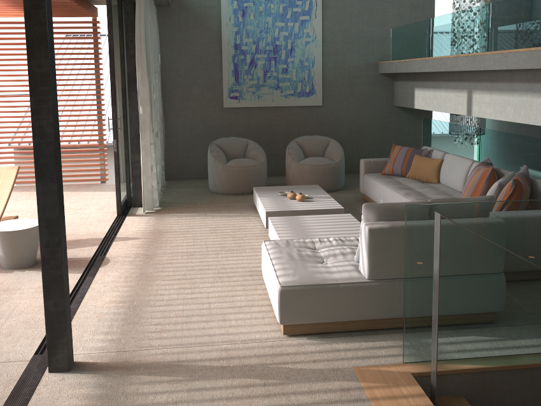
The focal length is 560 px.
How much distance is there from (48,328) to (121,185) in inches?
168

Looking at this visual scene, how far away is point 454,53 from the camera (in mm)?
7281

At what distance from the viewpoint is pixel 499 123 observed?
961cm

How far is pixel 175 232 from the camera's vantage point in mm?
6428

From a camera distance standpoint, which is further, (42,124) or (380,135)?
(380,135)

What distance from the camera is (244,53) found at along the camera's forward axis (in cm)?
936

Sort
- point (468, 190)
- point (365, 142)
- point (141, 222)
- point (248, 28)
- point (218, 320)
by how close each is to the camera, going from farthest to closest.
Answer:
point (365, 142)
point (248, 28)
point (141, 222)
point (468, 190)
point (218, 320)

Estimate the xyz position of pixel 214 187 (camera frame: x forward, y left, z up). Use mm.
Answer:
(8516, 853, 243)

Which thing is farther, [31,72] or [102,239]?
[102,239]

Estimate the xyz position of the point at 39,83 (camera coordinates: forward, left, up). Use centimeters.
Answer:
(308, 129, 66)

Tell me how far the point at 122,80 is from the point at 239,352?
4.80m

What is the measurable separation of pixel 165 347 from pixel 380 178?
14.4 ft

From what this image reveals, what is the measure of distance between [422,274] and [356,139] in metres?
6.76

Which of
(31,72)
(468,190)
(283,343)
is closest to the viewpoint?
(31,72)

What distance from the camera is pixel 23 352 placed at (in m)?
3.75

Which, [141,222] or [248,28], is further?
[248,28]

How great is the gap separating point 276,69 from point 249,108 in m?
0.81

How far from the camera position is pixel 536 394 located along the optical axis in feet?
11.7

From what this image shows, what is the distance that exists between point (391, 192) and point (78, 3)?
4.91m

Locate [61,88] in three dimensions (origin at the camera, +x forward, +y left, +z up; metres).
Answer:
(14.21, 5.39, 2.94)

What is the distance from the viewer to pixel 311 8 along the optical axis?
9.34m

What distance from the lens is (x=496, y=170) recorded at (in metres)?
5.86

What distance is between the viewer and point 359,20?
9515 millimetres
